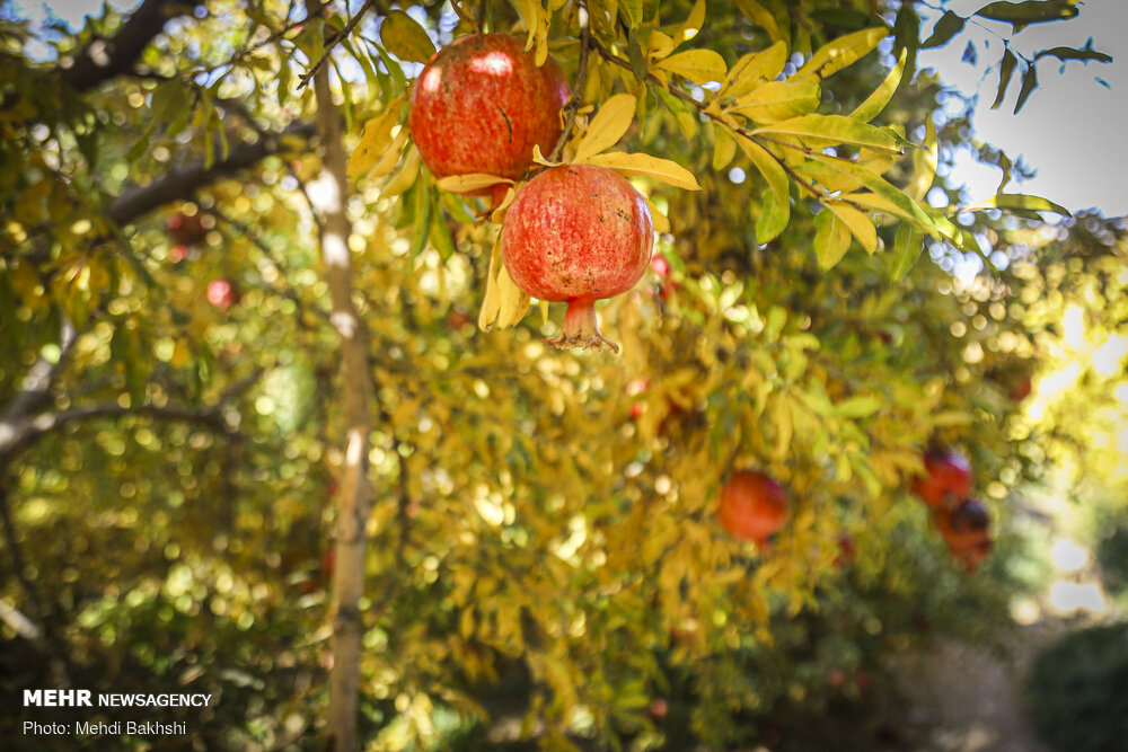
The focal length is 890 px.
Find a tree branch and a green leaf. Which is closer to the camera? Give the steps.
Tree branch: pixel (199, 175), depth ≈ 148.4 cm
Green leaf: pixel (836, 132), depth ≈ 49.6 cm
Depths: 49.6 < 148.4
Answer: green leaf
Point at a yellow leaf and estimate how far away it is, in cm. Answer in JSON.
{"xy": [646, 168], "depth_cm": 50.2}
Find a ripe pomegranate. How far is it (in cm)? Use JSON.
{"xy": [576, 244], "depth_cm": 47.3}
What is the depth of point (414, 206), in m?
0.665
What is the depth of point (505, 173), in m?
0.539
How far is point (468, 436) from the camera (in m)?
1.213
